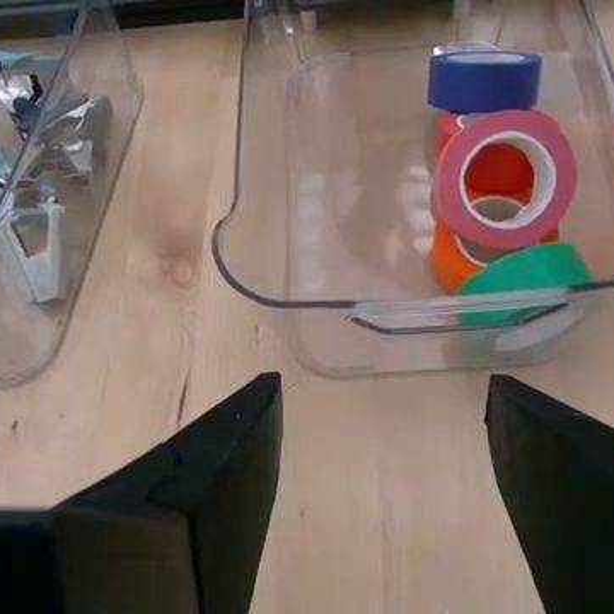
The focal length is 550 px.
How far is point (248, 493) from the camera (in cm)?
8.0
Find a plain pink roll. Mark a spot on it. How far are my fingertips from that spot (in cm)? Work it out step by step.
Where the fingertips would meet: pixel (390, 399), depth ≈ 10.9 cm
Plain pink roll: pixel (522, 128), depth ≈ 24.7 cm
Ahead = object depth − fingertip depth = 24.7 − 10.9 = 13.8 cm
Right of the fingertips ≈ 7.3 cm
Down from the fingertips ≈ -9.8 cm
Total distance = √(ahead² + right² + down²) = √(13.8² + 7.3² + (-9.8)²) = 18.4 cm
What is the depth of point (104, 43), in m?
0.38
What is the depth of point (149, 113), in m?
0.37
